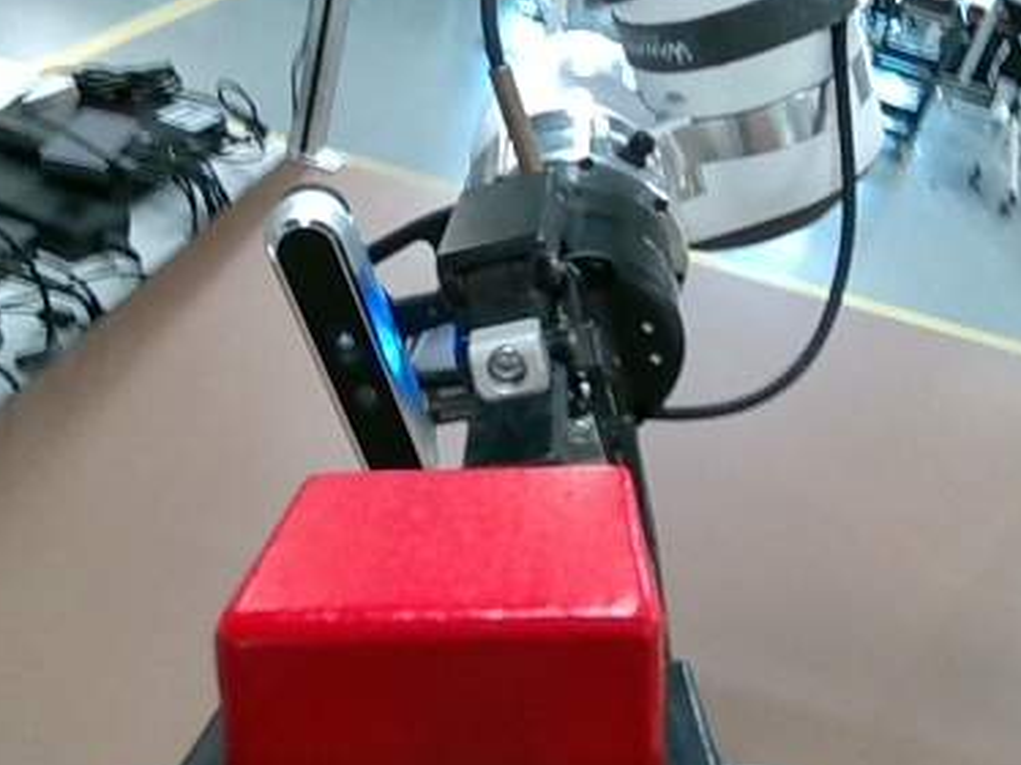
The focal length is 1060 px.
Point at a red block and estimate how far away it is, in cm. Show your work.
Location: (443, 635)
Edge pixels: (225, 714), (662, 714)
Size in pixels = 662 - 225 = 437 px
Real size ≈ 5.0 cm
Depth = focal length * real size / size in pixels = 1060 * 5.0 / 437 = 12.1 cm
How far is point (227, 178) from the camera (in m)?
1.317
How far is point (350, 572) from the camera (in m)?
0.129
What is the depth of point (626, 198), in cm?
39.3
